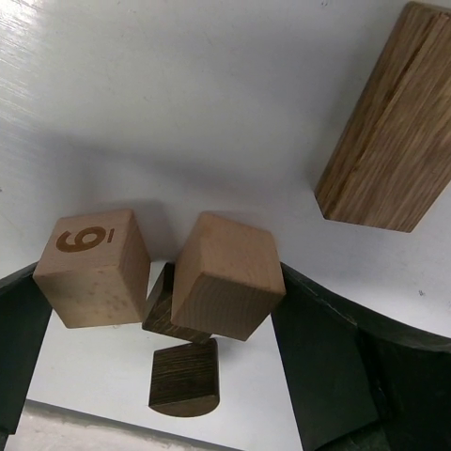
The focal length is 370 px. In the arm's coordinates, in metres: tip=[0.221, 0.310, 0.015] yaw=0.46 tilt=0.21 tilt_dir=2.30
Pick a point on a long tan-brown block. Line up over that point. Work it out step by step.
Long tan-brown block: at (392, 121)
Going straight down, the gripper lands at: (160, 269)
Gap right in the image ≈ 0.064 m
Gap up in the image ≈ 0.068 m
Image right, in the arm's axes = (cos(yaw), sin(yaw)) = (cos(0.46), sin(0.46)) = (0.896, 0.444)
Image up, in the arm's axes = (-sin(yaw), cos(yaw)) = (-0.444, 0.896)
Move = gap right × image right + gap up × image up = 0.064 × (0.896, 0.444) + 0.068 × (-0.444, 0.896) = (0.027, 0.089) m
Target = tip + move = (0.221, 0.310) + (0.027, 0.089) = (0.248, 0.399) m
Distance to move = √(0.027² + 0.089²) = 0.093 m
Lined up before moving (within 0.02 m)? 0.093 ≥ 0.02, so no
